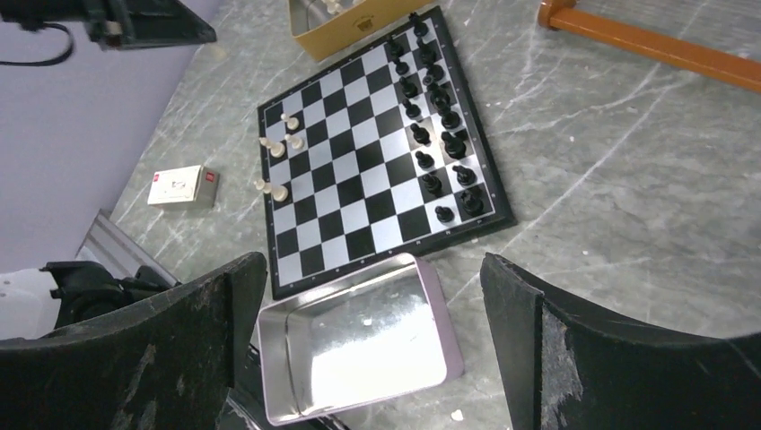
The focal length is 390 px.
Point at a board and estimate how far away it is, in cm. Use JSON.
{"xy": [377, 144], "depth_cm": 44.1}
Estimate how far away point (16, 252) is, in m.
0.627
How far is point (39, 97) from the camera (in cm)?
58.1
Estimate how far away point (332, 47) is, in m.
0.527
